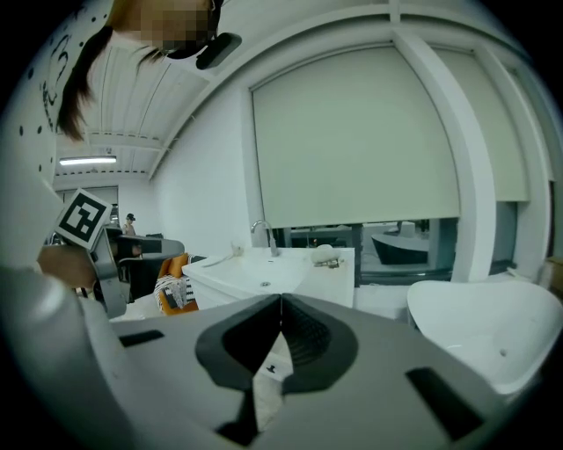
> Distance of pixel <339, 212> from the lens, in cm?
approx. 89.8 cm
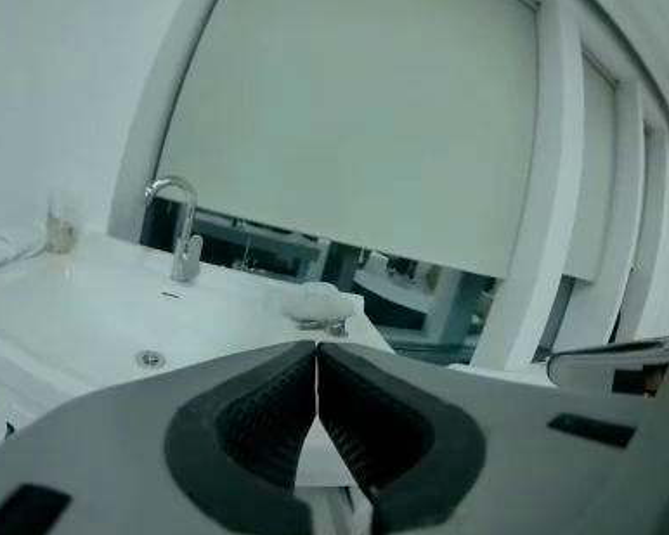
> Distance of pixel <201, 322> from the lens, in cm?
approx. 50.0 cm
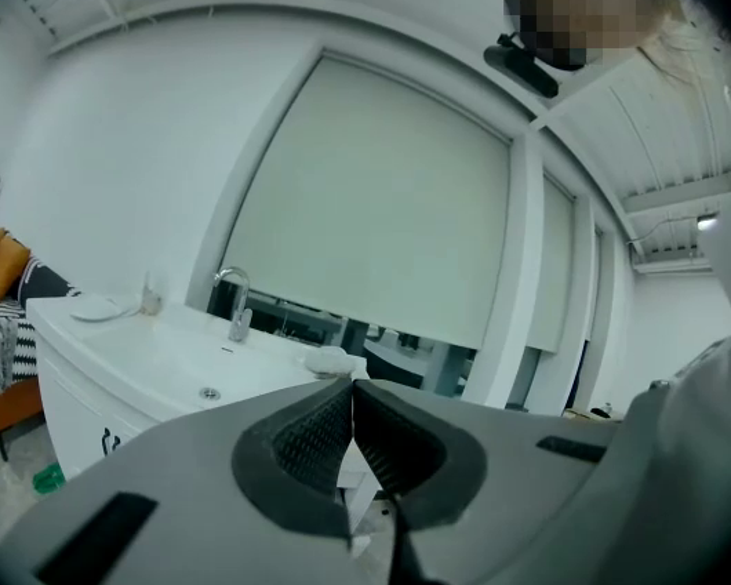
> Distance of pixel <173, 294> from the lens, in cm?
approx. 63.3 cm
